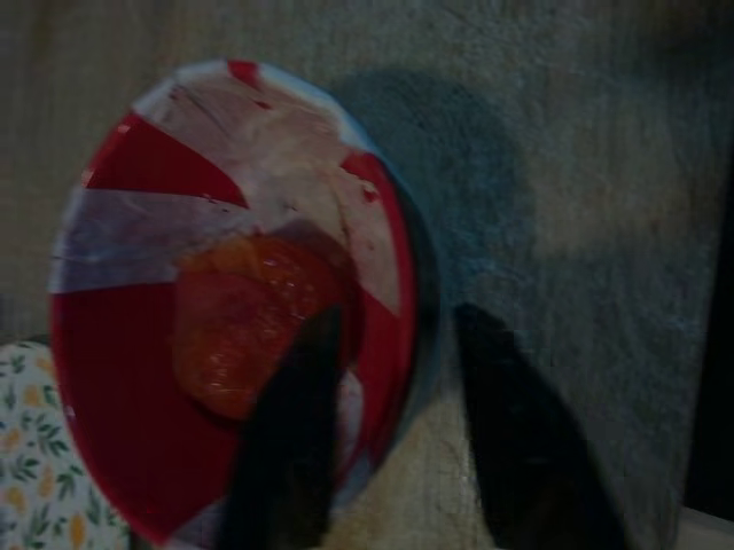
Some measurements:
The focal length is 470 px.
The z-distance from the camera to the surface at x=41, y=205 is 25.1 centimetres.
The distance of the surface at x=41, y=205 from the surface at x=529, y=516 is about 28.2 centimetres.
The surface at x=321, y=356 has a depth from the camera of 8.8 centimetres.
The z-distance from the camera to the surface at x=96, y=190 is 14.1 centimetres.
